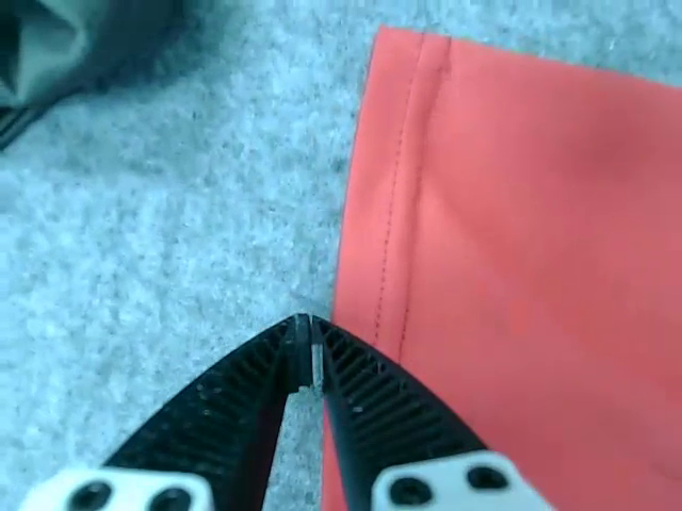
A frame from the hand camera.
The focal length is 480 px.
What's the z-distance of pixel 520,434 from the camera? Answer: Its depth is about 127 millimeters.
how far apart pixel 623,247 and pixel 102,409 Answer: It comes to 147 millimeters.
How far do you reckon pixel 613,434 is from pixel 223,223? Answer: That's roughly 117 millimeters.
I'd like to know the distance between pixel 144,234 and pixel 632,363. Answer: That's roughly 133 millimeters.
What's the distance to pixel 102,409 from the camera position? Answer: 134 millimeters.
